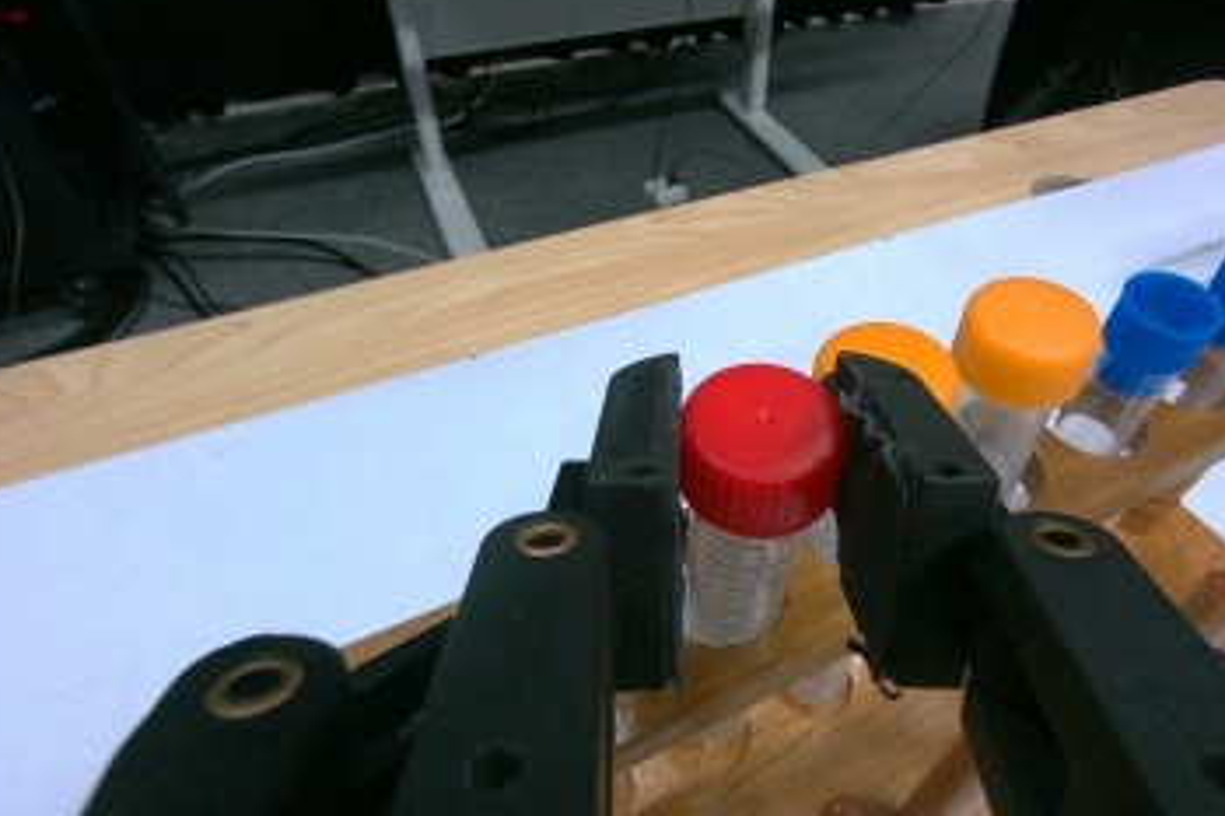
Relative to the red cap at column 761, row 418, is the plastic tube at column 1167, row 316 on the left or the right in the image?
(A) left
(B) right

(B) right

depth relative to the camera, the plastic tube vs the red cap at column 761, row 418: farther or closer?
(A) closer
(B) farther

(B) farther

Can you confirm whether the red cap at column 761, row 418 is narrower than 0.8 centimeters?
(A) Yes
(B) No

(B) No

